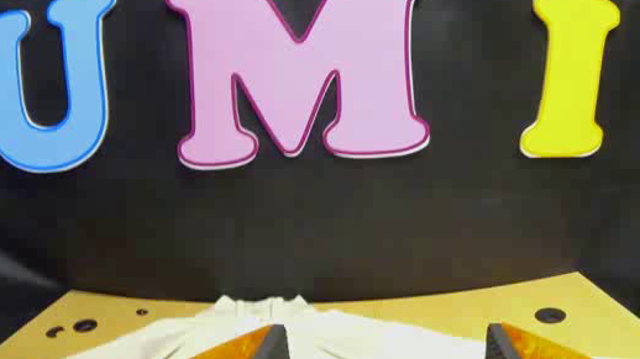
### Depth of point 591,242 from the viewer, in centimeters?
About 66.7cm.

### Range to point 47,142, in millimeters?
About 574mm.

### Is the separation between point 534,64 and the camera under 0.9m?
Yep.

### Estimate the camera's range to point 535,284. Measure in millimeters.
About 688mm.

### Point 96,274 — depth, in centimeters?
About 71.9cm.

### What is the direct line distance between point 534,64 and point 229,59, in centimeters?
About 47.8cm.

